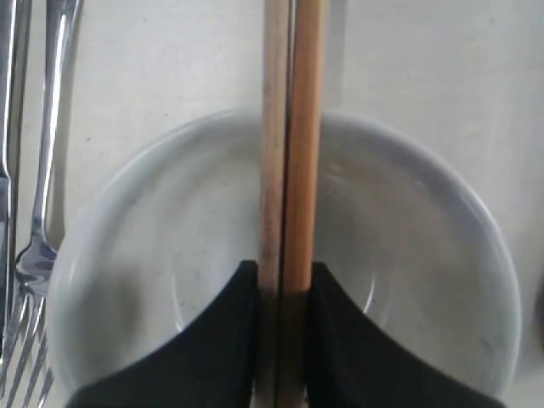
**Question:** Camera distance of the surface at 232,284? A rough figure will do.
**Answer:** about 10 cm

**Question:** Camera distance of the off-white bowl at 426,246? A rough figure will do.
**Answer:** about 15 cm

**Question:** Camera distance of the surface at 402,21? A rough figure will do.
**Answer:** about 15 cm

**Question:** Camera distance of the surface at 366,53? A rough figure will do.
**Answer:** about 15 cm

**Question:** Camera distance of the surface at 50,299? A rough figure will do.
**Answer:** about 11 cm

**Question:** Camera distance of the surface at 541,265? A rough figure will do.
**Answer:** about 16 cm

